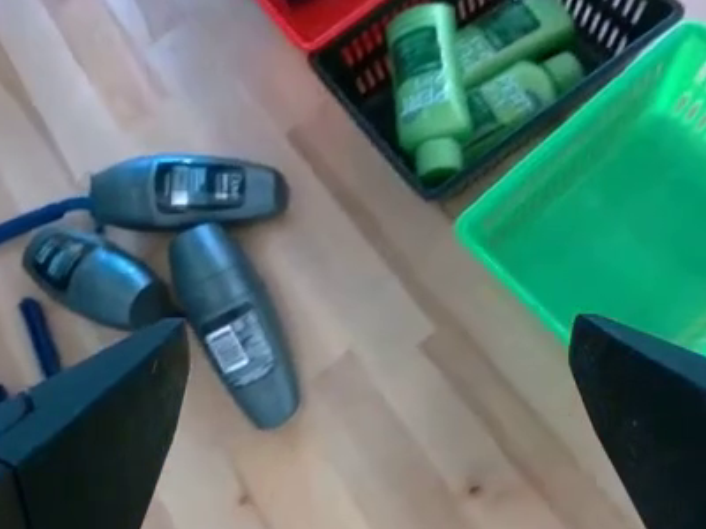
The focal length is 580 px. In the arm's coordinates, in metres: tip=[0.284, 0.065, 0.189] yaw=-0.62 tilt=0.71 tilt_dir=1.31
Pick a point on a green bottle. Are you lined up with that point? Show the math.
Green bottle: at (435, 119)
Spot straight below the gripper: (473, 399)
Offset right in the picture ≈ -0.006 m
Offset up in the picture ≈ 0.131 m
Picture right, in the arm's axes = (cos(yaw), sin(yaw)) = (cos(-0.62), sin(-0.62)) = (0.814, -0.581)
Picture up, in the arm's axes = (-sin(yaw), cos(yaw)) = (0.581, 0.814)
Move = offset right × picture right + offset up × picture up = -0.006 × (0.814, -0.581) + 0.131 × (0.581, 0.814) = (0.071, 0.110) m
Target = tip + move = (0.284, 0.065) + (0.071, 0.110) = (0.355, 0.175) m
Distance to move = √(0.071² + 0.110²) = 0.131 m
Lined up (within 0.02 m)? 0.131 ≥ 0.02, so no
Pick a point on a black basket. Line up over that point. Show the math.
Black basket: at (622, 9)
Spot straight below the gripper: (473, 399)
Offset right in the picture ≈ 0.091 m
Offset up in the picture ≈ 0.194 m
Picture right, in the arm's axes = (cos(yaw), sin(yaw)) = (cos(-0.62), sin(-0.62)) = (0.814, -0.581)
Picture up, in the arm's axes = (-sin(yaw), cos(yaw)) = (0.581, 0.814)
Move = offset right × picture right + offset up × picture up = 0.091 × (0.814, -0.581) + 0.194 × (0.581, 0.814) = (0.187, 0.105) m
Target = tip + move = (0.284, 0.065) + (0.187, 0.105) = (0.471, 0.170) m
Distance to move = √(0.187² + 0.105²) = 0.214 m
Lined up to begin with (within 0.02 m)? 0.214 ≥ 0.02, so no
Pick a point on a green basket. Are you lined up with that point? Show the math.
Green basket: at (701, 189)
Spot straight below the gripper: (473, 399)
Offset right in the picture ≈ 0.121 m
Offset up in the picture ≈ 0.104 m
Picture right, in the arm's axes = (cos(yaw), sin(yaw)) = (cos(-0.62), sin(-0.62)) = (0.814, -0.581)
Picture up, in the arm's axes = (-sin(yaw), cos(yaw)) = (0.581, 0.814)
Move = offset right × picture right + offset up × picture up = 0.121 × (0.814, -0.581) + 0.104 × (0.581, 0.814) = (0.159, 0.014) m
Target = tip + move = (0.284, 0.065) + (0.159, 0.014) = (0.443, 0.079) m
Distance to move = √(0.159² + 0.014²) = 0.160 m
Lined up (within 0.02 m)? 0.160 ≥ 0.02, so no
